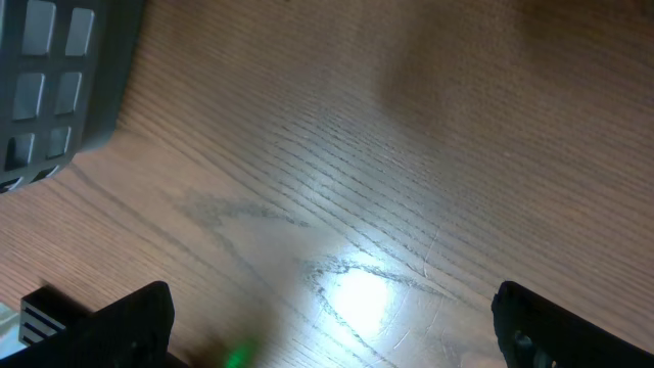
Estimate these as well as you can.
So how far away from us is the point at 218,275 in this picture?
about 271 mm
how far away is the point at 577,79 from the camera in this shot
about 169 mm
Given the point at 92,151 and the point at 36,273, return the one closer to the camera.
the point at 92,151
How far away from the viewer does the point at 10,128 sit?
about 171 mm
